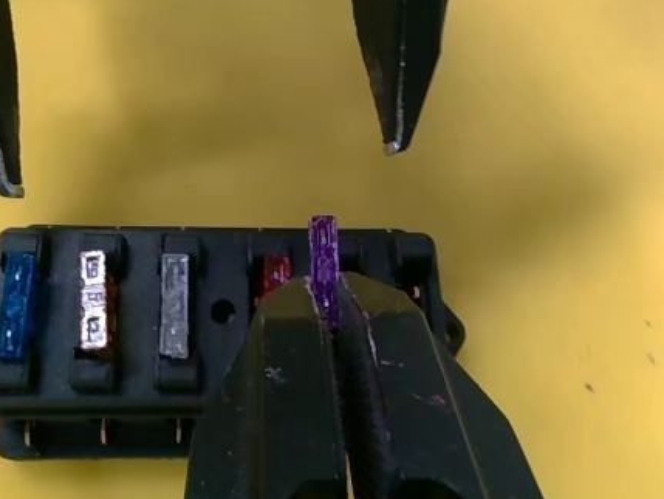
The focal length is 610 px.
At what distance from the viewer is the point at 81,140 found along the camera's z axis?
149 mm

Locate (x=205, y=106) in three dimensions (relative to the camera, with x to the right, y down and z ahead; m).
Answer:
(-0.034, -0.038, 0.160)

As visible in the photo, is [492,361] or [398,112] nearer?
[398,112]

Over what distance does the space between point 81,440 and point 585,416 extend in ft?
0.375

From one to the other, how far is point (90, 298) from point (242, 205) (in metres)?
0.053

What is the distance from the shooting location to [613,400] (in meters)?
0.154

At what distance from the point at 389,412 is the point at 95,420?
7.6 centimetres

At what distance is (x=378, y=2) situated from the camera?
0.394 ft

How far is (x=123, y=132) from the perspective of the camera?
0.500 feet

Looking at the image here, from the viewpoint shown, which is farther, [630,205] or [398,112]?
[630,205]

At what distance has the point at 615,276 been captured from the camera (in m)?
0.166

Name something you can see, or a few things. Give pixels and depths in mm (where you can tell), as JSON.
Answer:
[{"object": "red fuse", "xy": [271, 276]}, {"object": "fuse box", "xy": [211, 340], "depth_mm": 114}, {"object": "purple fuse", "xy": [321, 254], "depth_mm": 102}]

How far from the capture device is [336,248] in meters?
0.104

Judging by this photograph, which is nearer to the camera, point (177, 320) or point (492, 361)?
point (177, 320)

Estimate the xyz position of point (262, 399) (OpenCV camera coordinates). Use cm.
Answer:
(-0.8, 1.6, 6.5)

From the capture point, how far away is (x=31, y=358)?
0.106 metres

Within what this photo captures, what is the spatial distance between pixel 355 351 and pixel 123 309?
5.6cm

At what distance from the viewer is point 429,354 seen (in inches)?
2.88
